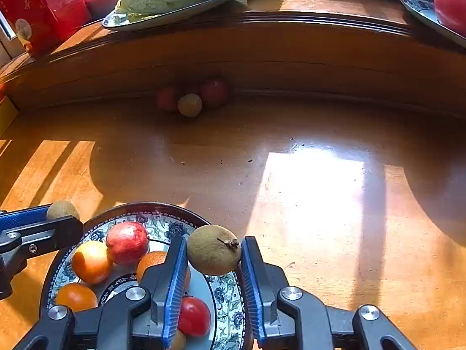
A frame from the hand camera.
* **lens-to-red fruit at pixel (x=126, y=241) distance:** 0.17 meters.
